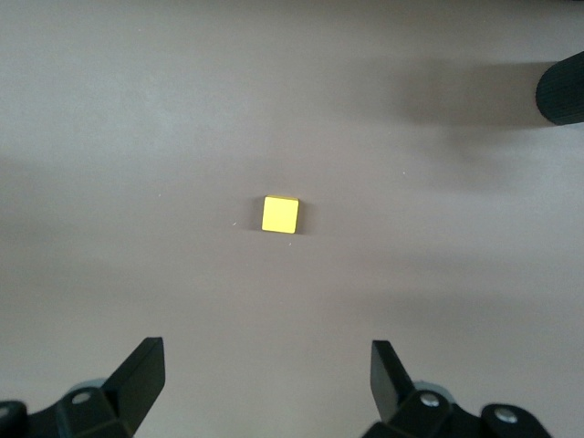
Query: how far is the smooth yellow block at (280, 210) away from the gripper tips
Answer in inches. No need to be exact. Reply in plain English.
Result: From the end effector fingertips to the smooth yellow block at (280, 210) it is 14 inches.
